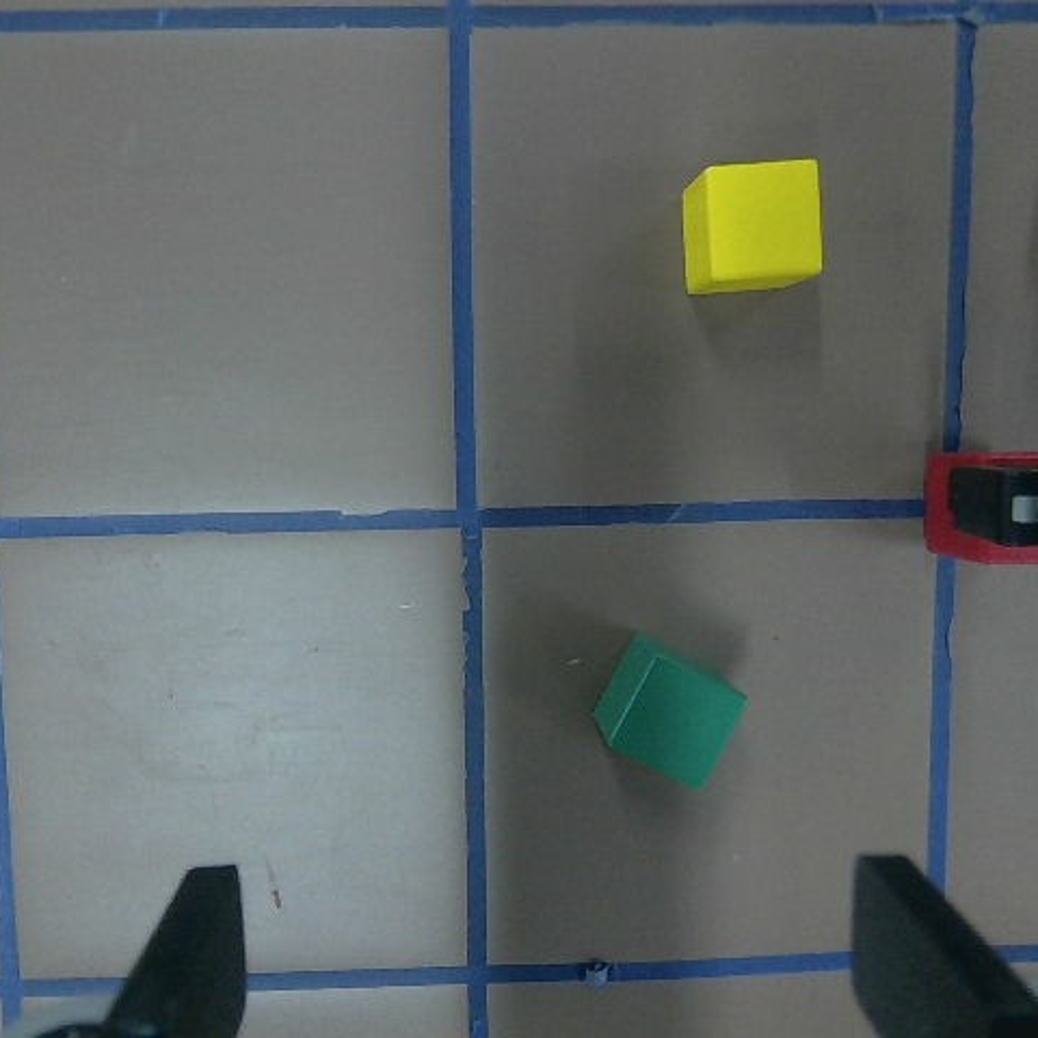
**Question:** Compared to 10 cm, is the green cube seen at [669, 714] wider?
**Answer:** No

**Question:** depth of the green cube seen at [669, 714]
(Unit: cm) Leave out the unit.
**Answer:** 45.9

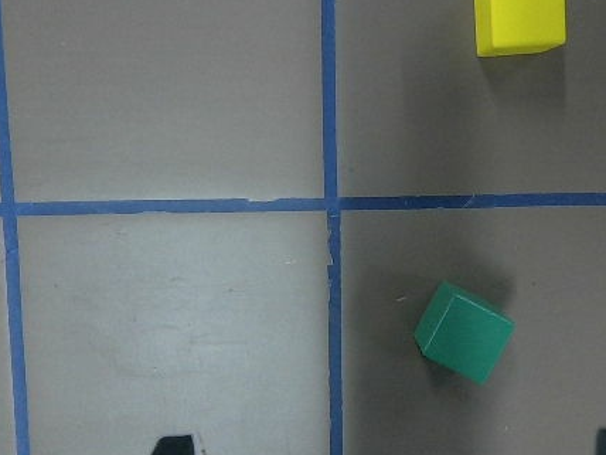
**Question:** depth of the green cube seen at [463, 332]
(Unit: cm) Leave out the unit.
**Answer:** 45.6

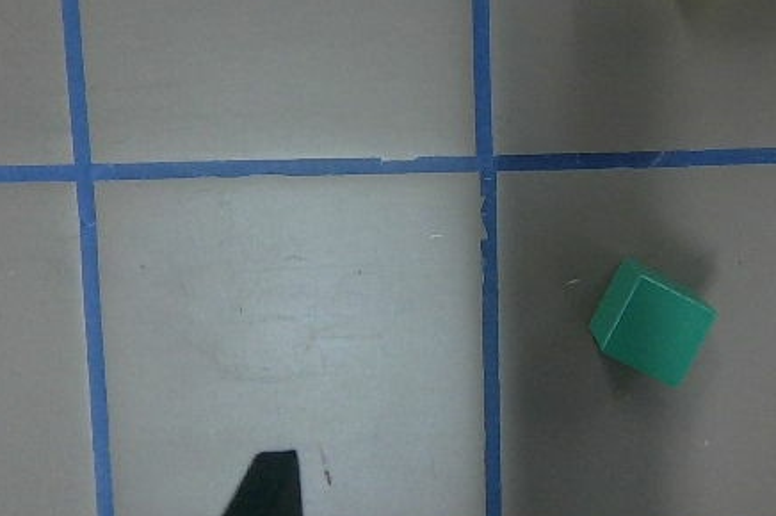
**Question:** depth of the green cube seen at [648, 324]
(Unit: cm) Leave out the unit.
**Answer:** 45.7

